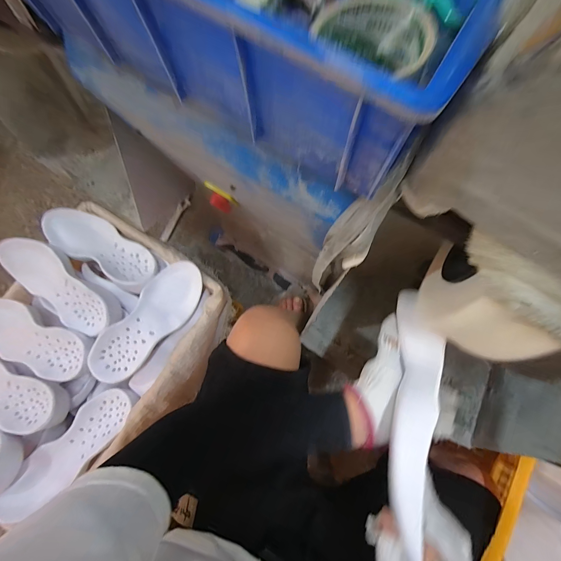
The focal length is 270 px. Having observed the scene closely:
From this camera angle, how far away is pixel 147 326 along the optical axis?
2.074ft

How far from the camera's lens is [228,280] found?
3.590ft

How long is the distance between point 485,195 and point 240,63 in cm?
17.3

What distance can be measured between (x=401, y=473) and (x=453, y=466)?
0.400 meters

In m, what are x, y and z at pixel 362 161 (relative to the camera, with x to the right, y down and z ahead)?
(0.056, -0.082, 0.188)

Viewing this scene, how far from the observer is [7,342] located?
650 mm

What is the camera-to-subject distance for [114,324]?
612mm

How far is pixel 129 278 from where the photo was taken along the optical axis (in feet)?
2.134

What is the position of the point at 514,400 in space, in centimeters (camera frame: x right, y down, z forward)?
(43.8, 22.5, 51.0)

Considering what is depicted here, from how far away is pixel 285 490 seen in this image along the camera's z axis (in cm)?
35.0

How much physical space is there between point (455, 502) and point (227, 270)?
36.23 inches

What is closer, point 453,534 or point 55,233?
point 453,534

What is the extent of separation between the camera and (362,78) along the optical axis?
13.0 cm

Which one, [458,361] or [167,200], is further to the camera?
[167,200]

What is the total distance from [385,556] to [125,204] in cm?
86.5

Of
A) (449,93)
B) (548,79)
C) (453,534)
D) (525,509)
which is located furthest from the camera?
(525,509)

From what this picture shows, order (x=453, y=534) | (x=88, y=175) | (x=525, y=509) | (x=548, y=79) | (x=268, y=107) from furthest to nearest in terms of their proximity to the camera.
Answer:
(x=88, y=175), (x=525, y=509), (x=453, y=534), (x=268, y=107), (x=548, y=79)

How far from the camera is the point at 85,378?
2.272ft

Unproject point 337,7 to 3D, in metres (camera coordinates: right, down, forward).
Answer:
(0.042, -0.199, 0.198)

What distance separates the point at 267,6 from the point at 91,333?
0.711 meters

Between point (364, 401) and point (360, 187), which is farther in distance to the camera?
point (364, 401)

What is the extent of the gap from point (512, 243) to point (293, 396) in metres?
0.297

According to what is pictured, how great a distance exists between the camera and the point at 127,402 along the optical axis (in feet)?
2.115
